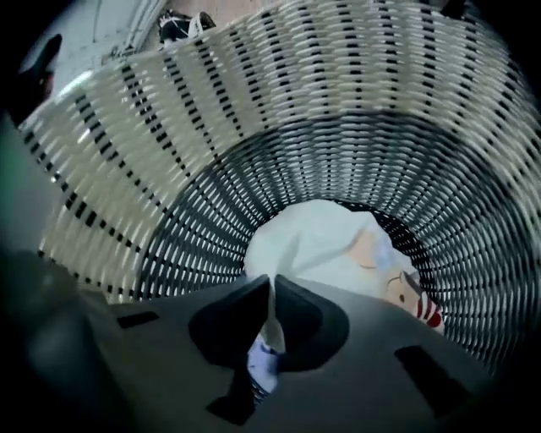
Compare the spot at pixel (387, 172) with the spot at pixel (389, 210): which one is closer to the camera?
spot at pixel (387, 172)

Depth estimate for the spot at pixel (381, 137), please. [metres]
0.121

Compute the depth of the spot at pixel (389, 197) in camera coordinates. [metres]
0.165

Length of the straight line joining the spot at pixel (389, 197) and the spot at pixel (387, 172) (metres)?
0.046

